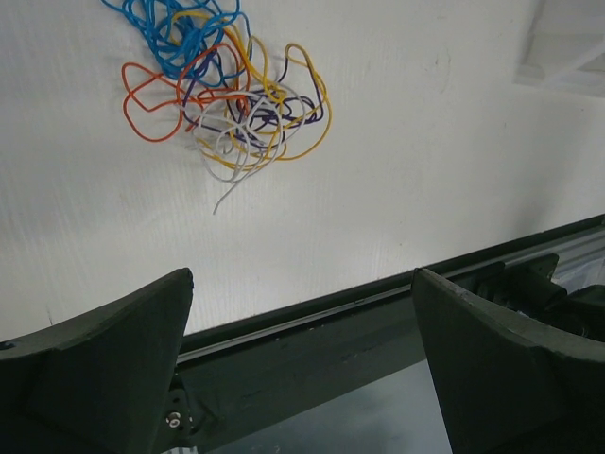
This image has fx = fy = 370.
Between the point at (250, 295) and the point at (599, 99), which is further from where the shot was taken? Tell me briefly.
=> The point at (599, 99), by depth.
What's the spatial distance between the point at (321, 239) and the point at (81, 261)? Tell me briefly.
=> I get 203 mm.
What distance is the point at (542, 357) from the camera at? Tell me briefly.
=> Somewhere near 68 mm.
What is the depth value of the point at (321, 239)? Tell me briefly.
=> Looks like 365 mm.
How do the point at (158, 377) and the point at (81, 261) compare, which is closer to the camera? Tell me briefly.
=> the point at (158, 377)
Find the distance between the point at (181, 95) and the camera. Tell me briefly.
=> Looks like 250 mm.
What distance is there between the point at (250, 295) and the point at (181, 95)? Tell me briefly.
=> roughly 185 mm
